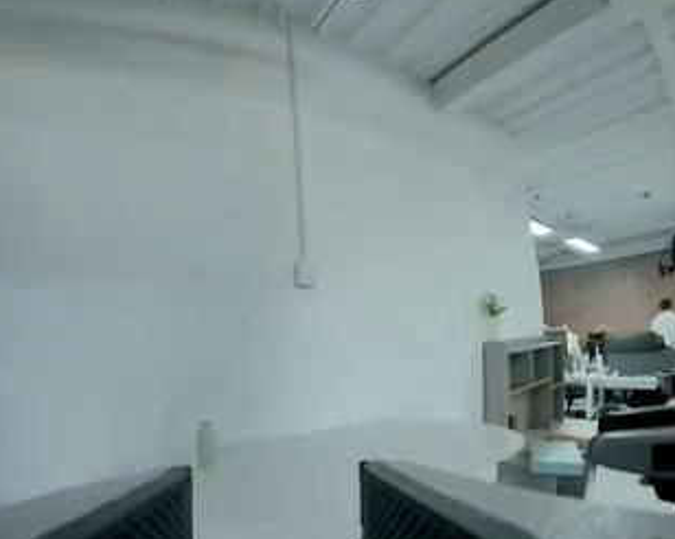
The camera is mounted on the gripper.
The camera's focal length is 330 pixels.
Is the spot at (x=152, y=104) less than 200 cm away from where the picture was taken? Yes.
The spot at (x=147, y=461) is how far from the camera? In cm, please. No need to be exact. 76 cm.
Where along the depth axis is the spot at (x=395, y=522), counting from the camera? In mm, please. 89 mm.
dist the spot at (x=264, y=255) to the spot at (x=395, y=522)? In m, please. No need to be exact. 1.06 m.
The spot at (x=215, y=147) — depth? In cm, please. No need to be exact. 107 cm.
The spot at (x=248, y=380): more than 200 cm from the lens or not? No.
